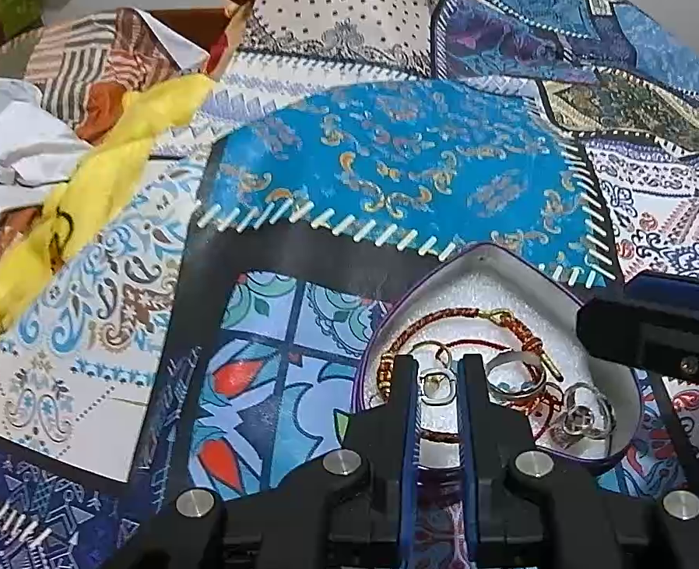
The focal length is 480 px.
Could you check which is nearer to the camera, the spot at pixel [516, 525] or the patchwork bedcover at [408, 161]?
the spot at pixel [516, 525]
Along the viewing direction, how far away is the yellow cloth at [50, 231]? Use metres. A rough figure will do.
about 0.30 m
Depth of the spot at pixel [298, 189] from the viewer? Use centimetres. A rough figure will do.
about 22 cm
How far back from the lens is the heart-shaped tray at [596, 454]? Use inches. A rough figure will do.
about 5 in
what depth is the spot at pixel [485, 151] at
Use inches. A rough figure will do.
about 11 in
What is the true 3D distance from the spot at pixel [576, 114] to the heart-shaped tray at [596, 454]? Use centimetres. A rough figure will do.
about 35 cm
